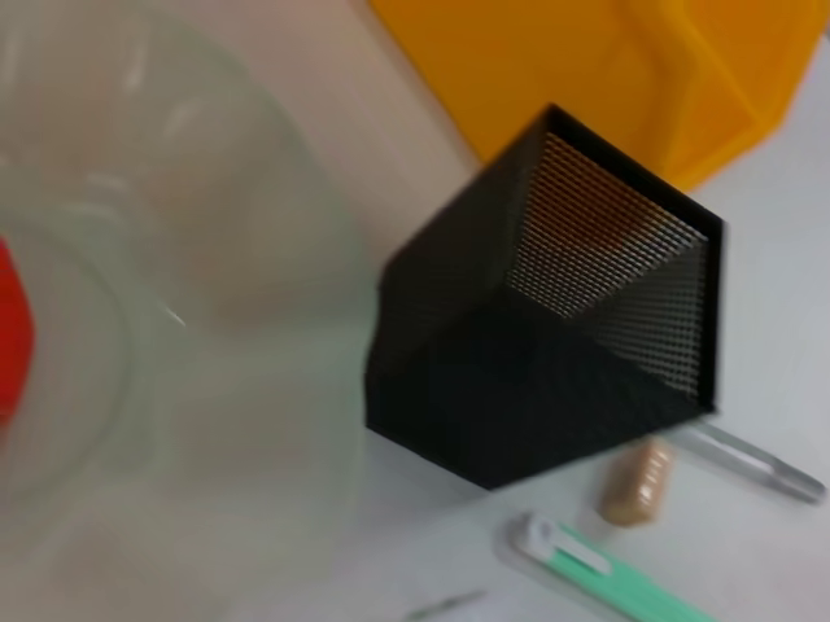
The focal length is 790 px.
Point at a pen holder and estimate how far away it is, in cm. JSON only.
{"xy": [546, 311], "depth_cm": 20.3}
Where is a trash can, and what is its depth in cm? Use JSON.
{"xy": [610, 65], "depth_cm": 29.7}
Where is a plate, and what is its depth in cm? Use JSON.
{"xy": [195, 324], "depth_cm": 27.0}
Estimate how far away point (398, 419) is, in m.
0.275
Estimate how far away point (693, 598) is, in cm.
32.9
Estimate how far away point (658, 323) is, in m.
0.254
